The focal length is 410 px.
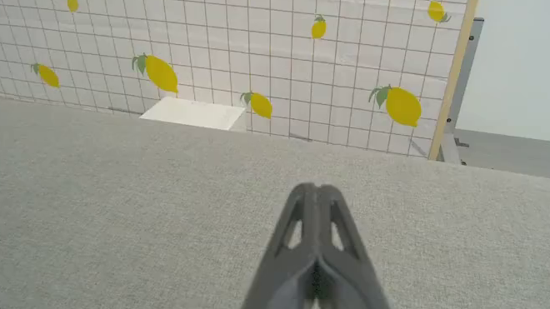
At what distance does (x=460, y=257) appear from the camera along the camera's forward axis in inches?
11.72

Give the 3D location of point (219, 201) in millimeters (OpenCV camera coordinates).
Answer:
(-46, 39, 348)

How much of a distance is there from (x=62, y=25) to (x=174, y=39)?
0.982 ft

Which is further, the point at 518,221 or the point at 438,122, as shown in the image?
the point at 438,122

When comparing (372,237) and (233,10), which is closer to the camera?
(372,237)

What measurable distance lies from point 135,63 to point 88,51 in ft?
0.417

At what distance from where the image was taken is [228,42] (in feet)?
3.072

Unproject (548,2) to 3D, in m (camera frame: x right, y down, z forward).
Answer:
(0.610, -0.341, 0.872)

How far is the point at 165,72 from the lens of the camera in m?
1.025

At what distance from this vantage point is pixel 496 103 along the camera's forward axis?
102.1 centimetres

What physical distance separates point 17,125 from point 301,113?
0.616m

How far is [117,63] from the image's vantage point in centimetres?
105.0

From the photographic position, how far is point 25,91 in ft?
3.851

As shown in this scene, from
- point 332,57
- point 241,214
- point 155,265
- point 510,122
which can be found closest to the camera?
point 155,265

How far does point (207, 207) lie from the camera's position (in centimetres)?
34.0

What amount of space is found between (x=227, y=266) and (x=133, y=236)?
7.8cm

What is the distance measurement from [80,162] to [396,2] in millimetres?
652

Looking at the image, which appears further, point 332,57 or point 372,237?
point 332,57

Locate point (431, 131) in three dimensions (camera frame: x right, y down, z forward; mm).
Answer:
(351, -52, 904)

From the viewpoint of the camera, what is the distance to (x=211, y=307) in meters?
0.259

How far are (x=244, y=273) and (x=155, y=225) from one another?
86 millimetres

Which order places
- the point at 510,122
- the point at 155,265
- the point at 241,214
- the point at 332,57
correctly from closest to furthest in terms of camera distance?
the point at 155,265 < the point at 241,214 < the point at 332,57 < the point at 510,122

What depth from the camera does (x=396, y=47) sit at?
0.833 meters
